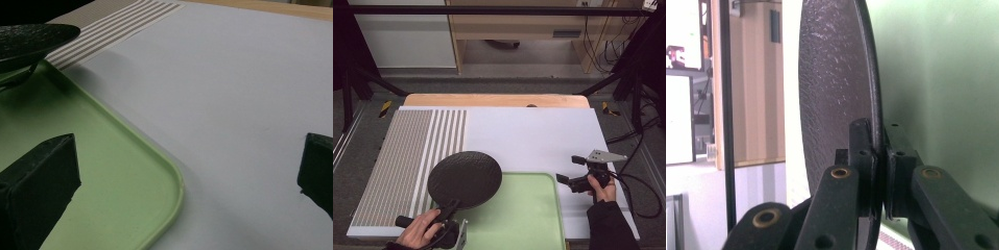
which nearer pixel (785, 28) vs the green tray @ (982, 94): green tray @ (982, 94)
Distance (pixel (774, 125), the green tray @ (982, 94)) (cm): 152
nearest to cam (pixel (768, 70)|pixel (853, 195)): pixel (853, 195)
